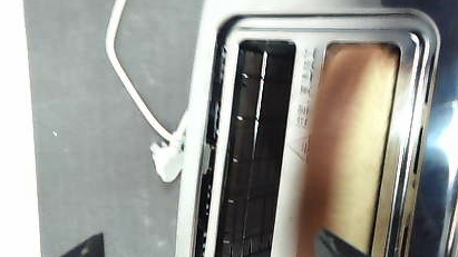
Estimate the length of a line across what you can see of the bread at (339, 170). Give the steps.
Real span ≈ 3.8 cm
Opposite edges: (305, 165), (381, 177)
Span in the image = √((381 − 305)² + (177 − 165)²) = 77 px
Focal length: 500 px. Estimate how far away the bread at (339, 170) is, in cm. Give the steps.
Distance from the camera = focal length × real span ÷ span in the image = 500 × 3.8 ÷ 77 = 24.7 cm
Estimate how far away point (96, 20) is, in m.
0.61
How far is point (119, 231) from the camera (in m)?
0.60
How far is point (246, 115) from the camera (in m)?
0.30
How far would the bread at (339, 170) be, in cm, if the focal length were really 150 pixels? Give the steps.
Distance from the camera = focal length × real span ÷ span in the image = 150 × 3.8 ÷ 77 = 7.4 cm
